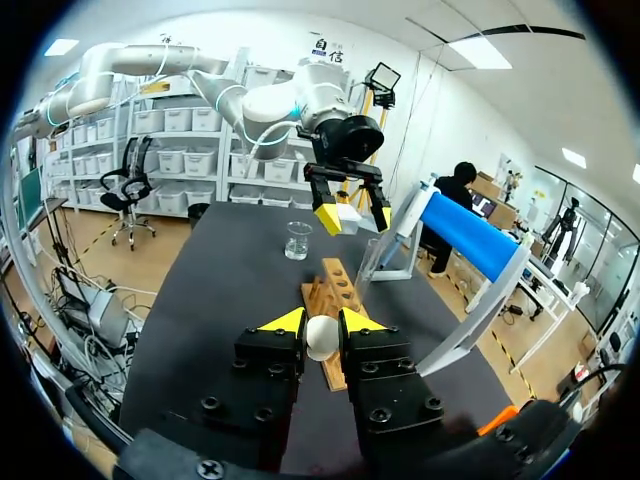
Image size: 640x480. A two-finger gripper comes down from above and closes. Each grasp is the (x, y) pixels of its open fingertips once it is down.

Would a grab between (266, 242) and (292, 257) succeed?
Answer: No

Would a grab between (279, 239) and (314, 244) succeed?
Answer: Yes

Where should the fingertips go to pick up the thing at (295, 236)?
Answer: [[281, 238], [311, 246]]

